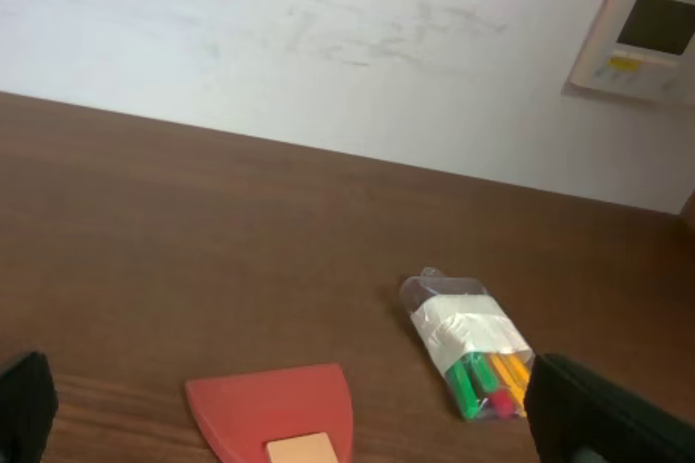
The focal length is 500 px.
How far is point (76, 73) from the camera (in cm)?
59.2
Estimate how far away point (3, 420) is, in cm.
7.9
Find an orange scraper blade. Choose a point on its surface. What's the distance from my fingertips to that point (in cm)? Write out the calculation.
Where the fingertips would meet: at (287, 376), depth ≈ 9.5 cm
Orange scraper blade: at (253, 409), depth ≈ 27.8 cm
Forward = object depth - fingertip depth = 27.8 - 9.5 = 18.3 cm
Right of the fingertips ≈ -1.9 cm
Down from the fingertips ≈ 8.6 cm
Total distance = √(forward² + right² + down²) = √(18.3² + (-1.9)² + 8.6²) = 20.3 cm
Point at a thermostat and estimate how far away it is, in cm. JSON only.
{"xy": [651, 42], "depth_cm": 54.7}
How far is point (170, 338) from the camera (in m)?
0.324
